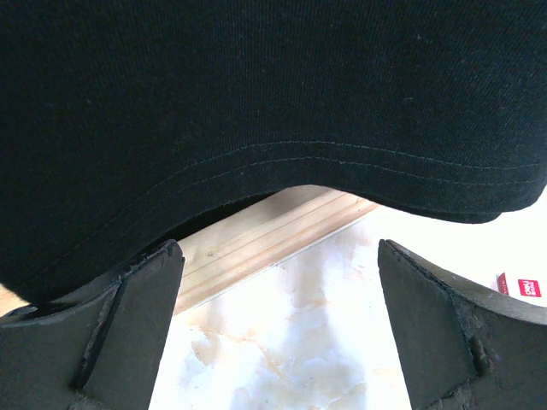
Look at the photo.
Could you estimate how far the surface at x=453, y=249 is from the camera? Measure in meters. Return JSON.
=> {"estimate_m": 0.221}
Could you estimate how far the surface at x=331, y=318 is from the camera? Measure in meters. Return JSON.
=> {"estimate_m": 0.205}
Could you estimate how far the surface at x=190, y=368 is from the camera? Measure in meters. Return JSON.
=> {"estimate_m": 0.198}
Could you estimate how far the surface at x=385, y=211 is from the camera? Measure in meters. Return JSON.
=> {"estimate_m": 0.245}
